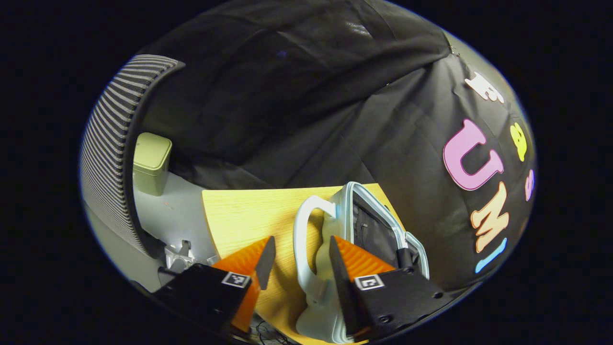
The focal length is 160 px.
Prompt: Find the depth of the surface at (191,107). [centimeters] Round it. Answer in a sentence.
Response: The surface at (191,107) sits about 36 centimeters away.

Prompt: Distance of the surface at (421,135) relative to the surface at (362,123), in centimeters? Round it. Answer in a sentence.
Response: The distance is about 33 centimeters.

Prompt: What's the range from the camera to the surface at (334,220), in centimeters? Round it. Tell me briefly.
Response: Close to 18 centimeters.

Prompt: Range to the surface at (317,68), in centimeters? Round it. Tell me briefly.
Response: About 40 centimeters.

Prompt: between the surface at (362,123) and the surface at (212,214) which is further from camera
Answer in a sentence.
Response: The surface at (362,123) is further away.

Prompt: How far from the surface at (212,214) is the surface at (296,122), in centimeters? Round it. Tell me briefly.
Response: ~62 centimeters

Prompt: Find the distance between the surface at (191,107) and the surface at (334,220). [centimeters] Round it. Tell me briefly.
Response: Around 57 centimeters.

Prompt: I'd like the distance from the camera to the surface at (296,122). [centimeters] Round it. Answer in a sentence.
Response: It's about 66 centimeters away.

